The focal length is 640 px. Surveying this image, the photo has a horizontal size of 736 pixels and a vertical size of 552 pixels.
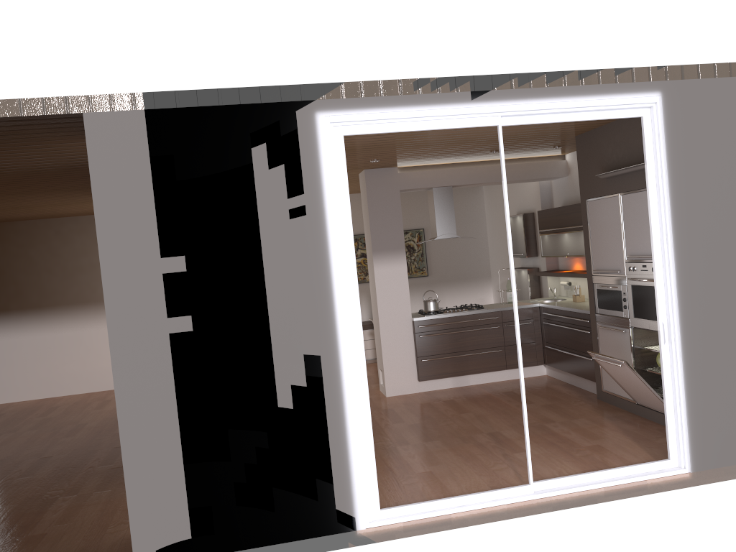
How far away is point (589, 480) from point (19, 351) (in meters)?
8.54

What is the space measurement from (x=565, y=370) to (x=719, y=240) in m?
3.17

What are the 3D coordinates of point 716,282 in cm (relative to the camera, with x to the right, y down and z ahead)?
(242, 4, 442)

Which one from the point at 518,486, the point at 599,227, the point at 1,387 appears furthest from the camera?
the point at 1,387

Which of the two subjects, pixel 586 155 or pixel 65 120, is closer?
pixel 65 120

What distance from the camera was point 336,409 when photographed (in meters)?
3.98

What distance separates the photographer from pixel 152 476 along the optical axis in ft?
12.4

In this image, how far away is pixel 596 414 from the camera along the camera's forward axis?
6.03 metres

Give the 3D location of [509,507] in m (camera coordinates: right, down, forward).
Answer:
(0.93, 1.52, 4.19)

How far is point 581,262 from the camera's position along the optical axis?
781 cm

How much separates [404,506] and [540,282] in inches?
205

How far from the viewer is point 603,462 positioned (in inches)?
188

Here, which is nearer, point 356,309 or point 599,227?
point 356,309

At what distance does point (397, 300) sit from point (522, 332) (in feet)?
5.24

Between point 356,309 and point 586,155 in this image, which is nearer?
point 356,309

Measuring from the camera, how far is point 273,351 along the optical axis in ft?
12.8

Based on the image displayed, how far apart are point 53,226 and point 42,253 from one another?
445 millimetres

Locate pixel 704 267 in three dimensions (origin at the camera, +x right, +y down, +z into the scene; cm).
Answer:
(233, -6, 440)

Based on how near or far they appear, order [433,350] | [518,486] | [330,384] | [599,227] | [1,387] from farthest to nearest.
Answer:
[1,387] > [433,350] > [599,227] > [518,486] > [330,384]

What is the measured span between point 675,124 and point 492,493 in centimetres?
278

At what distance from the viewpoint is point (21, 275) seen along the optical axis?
9564mm

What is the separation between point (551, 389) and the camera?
7.17 meters

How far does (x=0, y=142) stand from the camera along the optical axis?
167 inches
